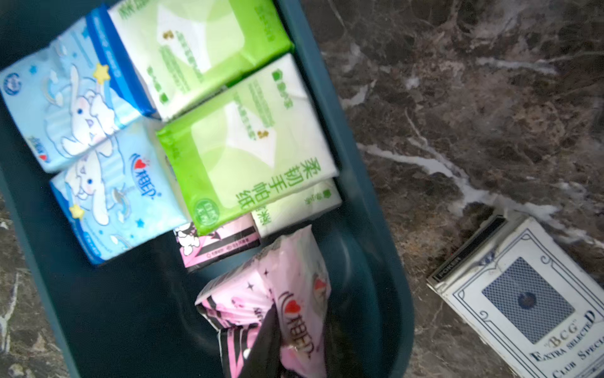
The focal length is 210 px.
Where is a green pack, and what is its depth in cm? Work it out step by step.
Position in the image: (246, 147)
Edges: (176, 175), (315, 113)
Size in the image = √((315 − 176)² + (175 − 113)²) = 152 px
Physical size ≈ 7.0 cm
Depth = focal length × physical size ÷ size in the image = 210 × 7.0 ÷ 152 = 9.7 cm
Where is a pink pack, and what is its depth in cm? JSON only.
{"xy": [236, 237], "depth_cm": 13.0}
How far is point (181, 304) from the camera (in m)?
0.162
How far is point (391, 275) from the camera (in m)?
0.082
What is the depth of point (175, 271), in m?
0.164
